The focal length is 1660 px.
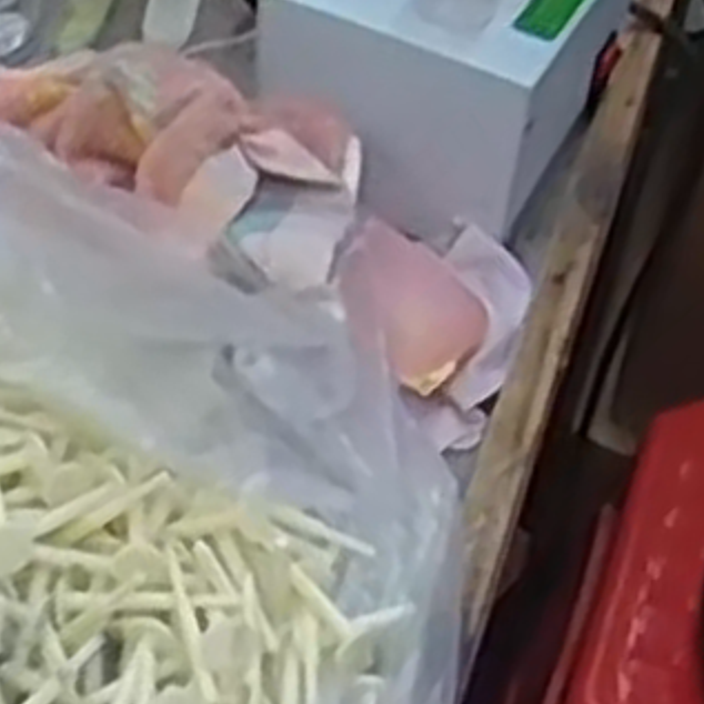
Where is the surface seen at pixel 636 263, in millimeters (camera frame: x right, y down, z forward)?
(180, -57, 1057)

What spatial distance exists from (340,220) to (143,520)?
14.5cm

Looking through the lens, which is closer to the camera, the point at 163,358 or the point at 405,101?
the point at 163,358

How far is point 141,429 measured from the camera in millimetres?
586

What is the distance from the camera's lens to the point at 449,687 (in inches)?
21.86

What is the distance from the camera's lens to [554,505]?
1.07 meters

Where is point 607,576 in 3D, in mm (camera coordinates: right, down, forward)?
(132, 116, 874)

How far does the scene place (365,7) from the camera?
27.67 inches

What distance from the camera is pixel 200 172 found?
66.2cm

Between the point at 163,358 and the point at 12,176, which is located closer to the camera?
the point at 12,176

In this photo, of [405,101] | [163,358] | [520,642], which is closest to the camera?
[163,358]

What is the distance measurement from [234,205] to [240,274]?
3.4 cm

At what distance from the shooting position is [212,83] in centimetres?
68.3

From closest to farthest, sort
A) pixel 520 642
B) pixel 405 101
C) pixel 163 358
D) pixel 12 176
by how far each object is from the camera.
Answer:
pixel 12 176, pixel 163 358, pixel 405 101, pixel 520 642

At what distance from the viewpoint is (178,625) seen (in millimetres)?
575

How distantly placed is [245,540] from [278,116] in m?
0.21

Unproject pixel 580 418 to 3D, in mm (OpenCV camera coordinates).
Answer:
(153, 44, 1125)

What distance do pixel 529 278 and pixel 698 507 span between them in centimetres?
22.0

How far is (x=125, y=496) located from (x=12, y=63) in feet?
1.04

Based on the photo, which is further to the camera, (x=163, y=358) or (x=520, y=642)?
(x=520, y=642)

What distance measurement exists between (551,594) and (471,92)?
0.44m

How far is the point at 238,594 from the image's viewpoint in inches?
22.94

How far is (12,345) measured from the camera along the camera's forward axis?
1.937ft
